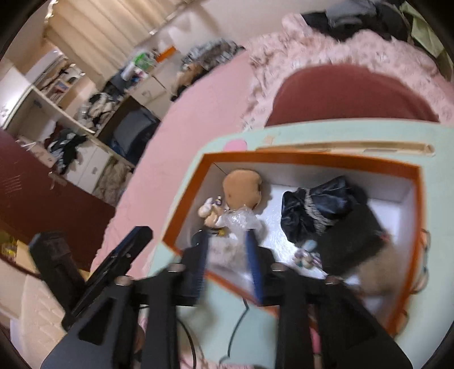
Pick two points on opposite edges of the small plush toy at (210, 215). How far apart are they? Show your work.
Actual size ≈ 3.9 cm
Endpoints: (208, 198), (212, 228)
Size in the image = √((212 - 208)² + (228 - 198)²) = 30 px
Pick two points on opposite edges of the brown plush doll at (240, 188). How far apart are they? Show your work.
Actual size ≈ 4.7 cm
Endpoints: (223, 190), (260, 187)
Size in the image = √((260 - 223)² + (190 - 187)²) = 37 px
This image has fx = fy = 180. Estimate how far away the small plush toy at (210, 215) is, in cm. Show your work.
Distance = focal length · actual size / size in the image = 180 · 3.9 / 30 = 23.4 cm
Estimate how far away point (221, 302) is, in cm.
18.7
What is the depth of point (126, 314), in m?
0.049
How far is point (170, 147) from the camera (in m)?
0.806
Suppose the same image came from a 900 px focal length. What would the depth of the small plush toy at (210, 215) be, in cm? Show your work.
Distance = focal length · actual size / size in the image = 900 · 3.9 / 30 = 117.0 cm
